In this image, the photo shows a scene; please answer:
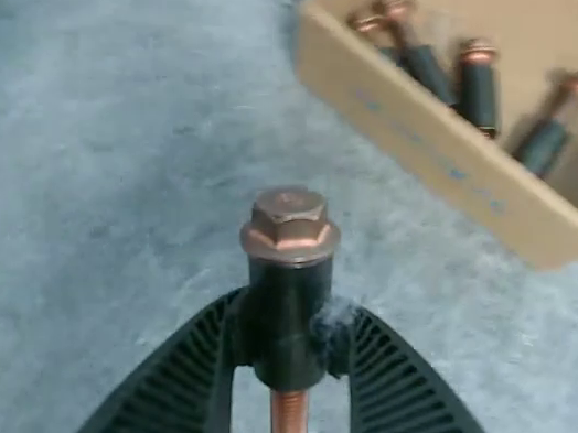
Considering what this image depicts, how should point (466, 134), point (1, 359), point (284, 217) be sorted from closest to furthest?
point (284, 217) → point (466, 134) → point (1, 359)

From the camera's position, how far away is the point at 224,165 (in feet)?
0.764

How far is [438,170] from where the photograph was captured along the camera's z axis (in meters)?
0.210

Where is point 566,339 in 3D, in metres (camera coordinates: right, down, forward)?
(0.121, 0.054, 0.212)

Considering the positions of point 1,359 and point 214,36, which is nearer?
point 1,359

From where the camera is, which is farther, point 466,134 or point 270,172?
point 270,172

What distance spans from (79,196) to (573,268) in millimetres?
224

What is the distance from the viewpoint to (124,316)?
214mm

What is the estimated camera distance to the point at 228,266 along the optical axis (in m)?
0.220

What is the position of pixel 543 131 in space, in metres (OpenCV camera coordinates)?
(0.116, -0.039, 0.221)

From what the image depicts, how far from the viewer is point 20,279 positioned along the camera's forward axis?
0.217m

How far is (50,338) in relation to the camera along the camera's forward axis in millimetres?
211

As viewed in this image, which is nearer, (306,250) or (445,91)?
(306,250)

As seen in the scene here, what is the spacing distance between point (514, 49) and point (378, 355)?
0.212 meters

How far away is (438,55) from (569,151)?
8.0cm

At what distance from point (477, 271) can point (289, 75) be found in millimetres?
130

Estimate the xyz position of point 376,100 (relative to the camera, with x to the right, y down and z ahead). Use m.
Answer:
(0.036, -0.048, 0.204)

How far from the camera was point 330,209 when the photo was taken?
0.228 m

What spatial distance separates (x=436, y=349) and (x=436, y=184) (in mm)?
72

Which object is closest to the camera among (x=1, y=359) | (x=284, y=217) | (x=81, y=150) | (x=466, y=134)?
(x=284, y=217)

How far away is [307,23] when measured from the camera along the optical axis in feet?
0.654

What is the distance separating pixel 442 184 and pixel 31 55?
0.204 m

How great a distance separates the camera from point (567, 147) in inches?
9.20
